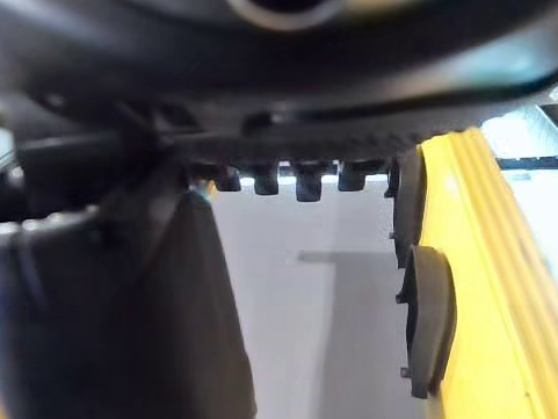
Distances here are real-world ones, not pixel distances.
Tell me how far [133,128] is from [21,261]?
0.025 meters

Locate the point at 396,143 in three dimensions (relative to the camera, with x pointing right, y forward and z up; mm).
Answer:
(22, 69, 13)

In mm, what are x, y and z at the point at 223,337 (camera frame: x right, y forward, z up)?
(-11, 69, -26)

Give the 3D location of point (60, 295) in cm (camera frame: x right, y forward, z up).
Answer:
(-2.9, 4.4, -1.1)

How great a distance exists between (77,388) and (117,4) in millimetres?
54

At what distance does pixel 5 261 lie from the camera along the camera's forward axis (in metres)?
0.042

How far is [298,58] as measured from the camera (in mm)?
53

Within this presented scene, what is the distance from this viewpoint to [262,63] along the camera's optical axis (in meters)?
0.053

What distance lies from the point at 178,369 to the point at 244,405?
0.091ft

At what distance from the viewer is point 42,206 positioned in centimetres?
5.4

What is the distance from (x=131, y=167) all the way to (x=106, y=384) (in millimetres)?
33

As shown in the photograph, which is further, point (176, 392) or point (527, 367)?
point (527, 367)

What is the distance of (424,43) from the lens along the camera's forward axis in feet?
0.175

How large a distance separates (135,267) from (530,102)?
0.249ft

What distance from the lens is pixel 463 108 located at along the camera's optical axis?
64mm

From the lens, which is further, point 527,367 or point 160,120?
point 527,367

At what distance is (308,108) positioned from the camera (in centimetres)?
5.8

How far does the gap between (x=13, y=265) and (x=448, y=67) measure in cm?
6.8

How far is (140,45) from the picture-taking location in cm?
4.9

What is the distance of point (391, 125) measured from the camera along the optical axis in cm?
6.4

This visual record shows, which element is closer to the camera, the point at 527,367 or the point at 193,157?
the point at 193,157
